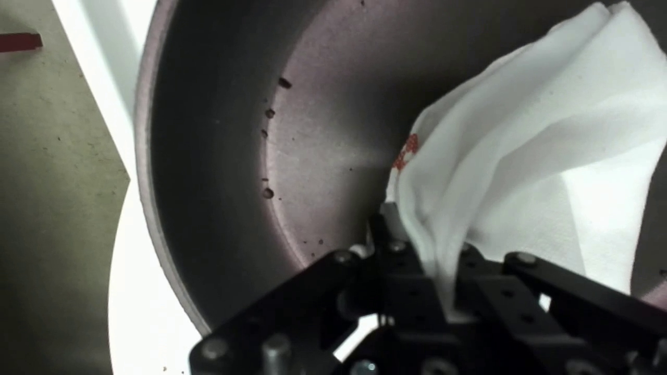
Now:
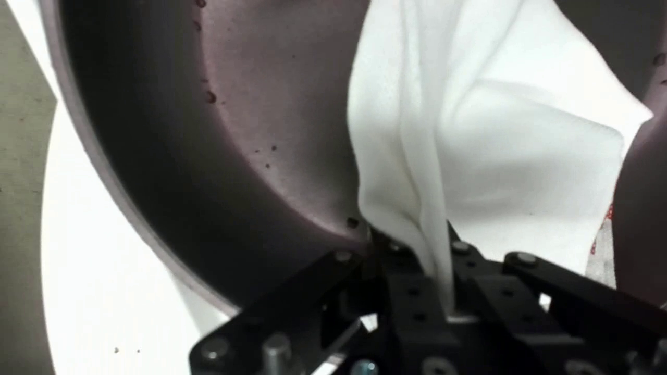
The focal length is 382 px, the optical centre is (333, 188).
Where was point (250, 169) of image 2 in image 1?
[297, 257]
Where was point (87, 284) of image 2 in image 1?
[144, 316]
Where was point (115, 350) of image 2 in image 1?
[164, 368]
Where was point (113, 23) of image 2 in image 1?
[191, 149]
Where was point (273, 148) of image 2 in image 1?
[320, 241]
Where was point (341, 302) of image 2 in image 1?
on the gripper
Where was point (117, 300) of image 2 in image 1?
[169, 332]
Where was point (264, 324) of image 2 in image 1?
on the gripper
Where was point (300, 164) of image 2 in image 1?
hidden
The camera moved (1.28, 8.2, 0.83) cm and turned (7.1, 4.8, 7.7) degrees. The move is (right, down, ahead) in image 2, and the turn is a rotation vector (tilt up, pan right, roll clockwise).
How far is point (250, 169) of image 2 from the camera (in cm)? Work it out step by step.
Match in image 1: (297, 257)
Lens distortion: small
Corrected for the turn = (297, 257) rotated by (-7.1, -4.8, -7.7) degrees = (276, 315)
Disparity in y = 315 - 169 = 146 px
Pixels from centre = 315 - 188 = 127 px
Depth = (focal length * move down - pixels from centre * move ahead) / disparity = (382 * 8.2 - 127 * 0.83) / 146 = (3132.4 - 105.41) / 146 = 3026.99 / 146 = 20.7 cm
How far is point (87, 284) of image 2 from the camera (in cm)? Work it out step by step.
Match in image 1: (144, 316)
Lens distortion: small
Corrected for the turn = (144, 316) rotated by (-7.1, -4.8, -7.7) degrees = (115, 408)
Disparity in y = 408 - 284 = 124 px
Pixels from centre = 408 - 188 = 220 px
Depth = (focal length * move down - pixels from centre * move ahead) / disparity = (382 * 8.2 - 220 * 0.83) / 124 = (3132.4 - 182.6) / 124 = 2949.8 / 124 = 23.8 cm
